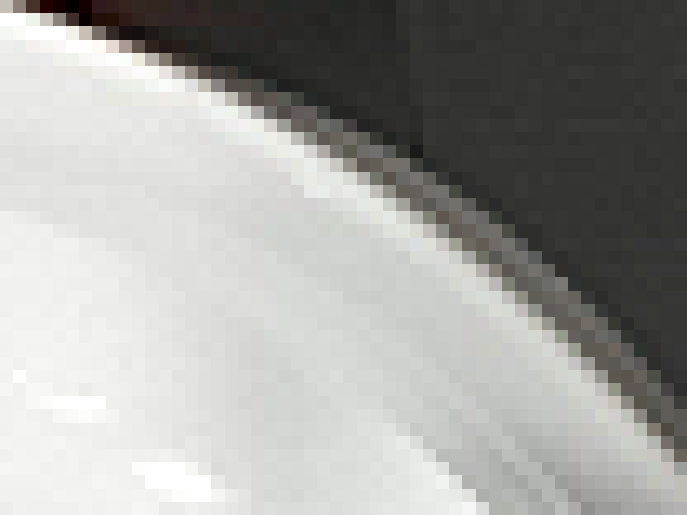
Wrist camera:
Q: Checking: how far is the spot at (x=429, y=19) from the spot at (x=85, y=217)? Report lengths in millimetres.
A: It comes to 337 millimetres.
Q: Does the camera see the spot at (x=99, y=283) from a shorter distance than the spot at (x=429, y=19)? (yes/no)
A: Yes.
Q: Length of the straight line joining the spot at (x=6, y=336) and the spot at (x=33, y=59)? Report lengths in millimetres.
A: Looks like 46 millimetres.
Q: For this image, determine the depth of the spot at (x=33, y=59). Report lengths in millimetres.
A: Around 122 millimetres.
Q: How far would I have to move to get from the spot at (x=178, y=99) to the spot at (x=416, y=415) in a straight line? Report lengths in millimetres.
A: approx 42 millimetres
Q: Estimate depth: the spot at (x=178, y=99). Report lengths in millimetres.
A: 119 millimetres, roughly.
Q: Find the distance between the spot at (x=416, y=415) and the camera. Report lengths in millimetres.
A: I'd say 130 millimetres.
